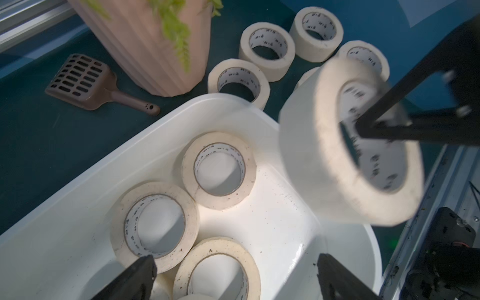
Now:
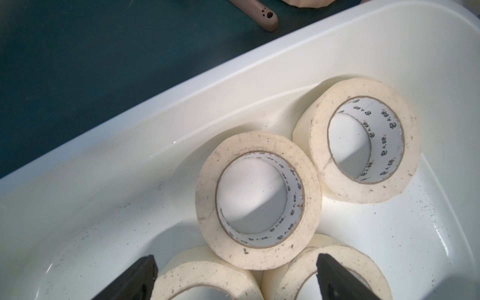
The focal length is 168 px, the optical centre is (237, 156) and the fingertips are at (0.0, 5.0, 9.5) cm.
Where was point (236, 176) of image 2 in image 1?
[150, 214]
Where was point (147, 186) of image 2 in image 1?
[82, 240]
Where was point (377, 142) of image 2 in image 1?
[240, 165]
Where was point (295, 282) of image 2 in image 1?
[186, 273]
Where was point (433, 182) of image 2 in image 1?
[282, 179]
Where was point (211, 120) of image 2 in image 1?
[114, 184]
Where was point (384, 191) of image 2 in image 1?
[237, 196]
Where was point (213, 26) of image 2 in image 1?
[117, 122]
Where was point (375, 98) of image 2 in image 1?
[221, 142]
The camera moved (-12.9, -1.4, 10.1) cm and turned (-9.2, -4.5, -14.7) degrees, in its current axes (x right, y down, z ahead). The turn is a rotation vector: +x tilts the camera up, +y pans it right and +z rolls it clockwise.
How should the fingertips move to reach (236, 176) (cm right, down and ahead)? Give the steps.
Same point in image 1: (150, 214)
Lens distortion: small
Corrected for the turn = (150, 214) rotated by (9.2, 4.5, 14.7) degrees = (161, 163)
Disparity in x = 161 - 236 = -75 px
Pixels from centre = 161 - 237 = -76 px
Depth = (focal length * move right - pixels from centre * move ahead) / disparity = (168 * (-12.9) - (-76) * 10.1) / (-75) = (-2167.2 - (-767.6)) / (-75) = -1399.6 / (-75) = 18.7 cm
Right of the camera: about -0.2 cm
Down from the camera: about 2.1 cm
From the fingertips = (right, down, depth) - fingertips = (-0.2, 2.1, 18.7) - (0.0, 5.0, 9.5) = (-0.2, -2.9, 9.2) cm
Would closing now pinch that exact spot? no
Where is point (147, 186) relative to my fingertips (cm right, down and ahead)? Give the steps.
Same point in image 1: (82, 240)
Lens distortion: small
Corrected for the turn = (82, 240) rotated by (9.2, 4.5, 14.7) degrees = (100, 170)
Disparity in x = 100 - 147 = -47 px
Pixels from centre = 100 - 237 = -137 px
Depth = (focal length * move right - pixels from centre * move ahead) / disparity = (168 * (-12.9) - (-137) * 10.1) / (-47) = (-2167.2 - (-1383.7)) / (-47) = -783.5 / (-47) = 16.7 cm
Right of the camera: about -9.0 cm
Down from the camera: about 2.8 cm
From the fingertips = (right, down, depth) - fingertips = (-9.0, 2.8, 16.7) - (0.0, 5.0, 9.5) = (-9.0, -2.2, 7.2) cm
Would closing now pinch that exact spot? no
